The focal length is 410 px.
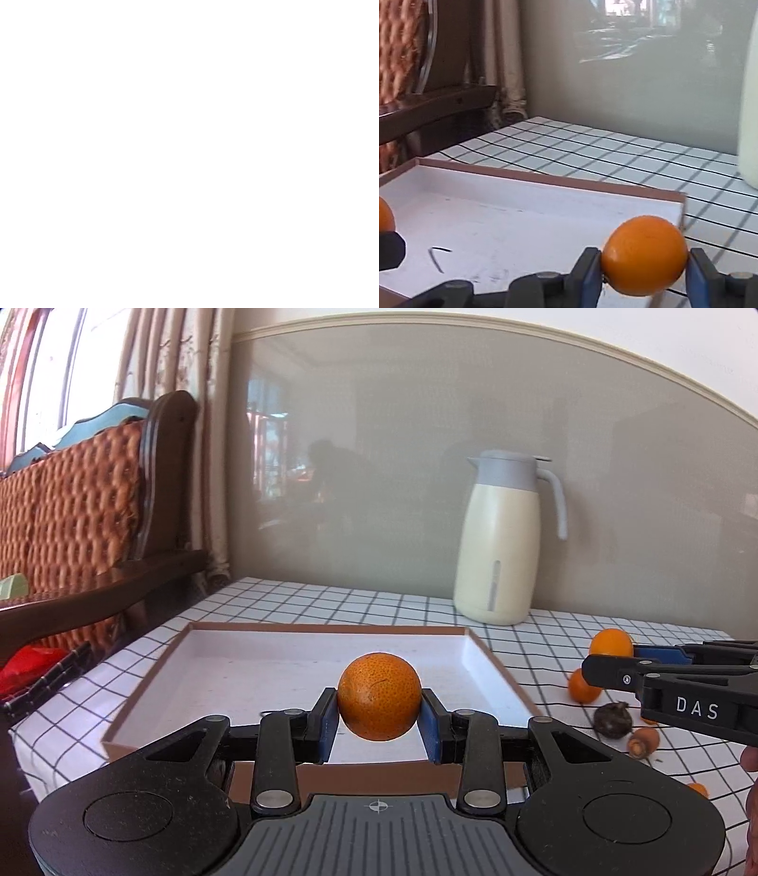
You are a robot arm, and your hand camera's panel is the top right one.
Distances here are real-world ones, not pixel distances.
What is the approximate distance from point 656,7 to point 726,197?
1.123ft

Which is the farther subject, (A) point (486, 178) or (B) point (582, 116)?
(B) point (582, 116)

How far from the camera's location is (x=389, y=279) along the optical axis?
1.139ft

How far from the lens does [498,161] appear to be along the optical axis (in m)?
0.615

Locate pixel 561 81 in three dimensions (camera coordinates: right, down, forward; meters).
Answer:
(-0.016, -0.141, 0.813)

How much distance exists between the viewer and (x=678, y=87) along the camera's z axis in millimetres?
650

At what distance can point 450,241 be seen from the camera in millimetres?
404

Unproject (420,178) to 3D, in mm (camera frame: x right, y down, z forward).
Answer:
(-188, 30, 504)

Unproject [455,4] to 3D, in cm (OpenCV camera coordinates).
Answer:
(-22.9, -28.6, 76.0)

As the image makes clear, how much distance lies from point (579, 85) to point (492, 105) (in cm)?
18.3

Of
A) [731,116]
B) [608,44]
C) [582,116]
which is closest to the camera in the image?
[731,116]

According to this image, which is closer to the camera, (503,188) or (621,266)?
(621,266)

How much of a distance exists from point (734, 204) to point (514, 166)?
0.306 meters

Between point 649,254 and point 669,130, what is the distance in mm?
572

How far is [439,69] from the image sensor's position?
2.518 feet

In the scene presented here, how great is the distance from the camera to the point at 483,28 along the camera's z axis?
0.824 meters

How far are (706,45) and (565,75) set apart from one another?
0.295m

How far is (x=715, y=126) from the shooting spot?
0.624 meters

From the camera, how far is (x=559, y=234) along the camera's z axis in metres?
0.406

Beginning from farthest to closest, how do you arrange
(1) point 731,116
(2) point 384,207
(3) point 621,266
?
1. (1) point 731,116
2. (2) point 384,207
3. (3) point 621,266

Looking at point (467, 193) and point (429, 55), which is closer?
point (467, 193)

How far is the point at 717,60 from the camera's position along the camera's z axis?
1.949 ft

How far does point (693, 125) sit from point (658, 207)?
301mm
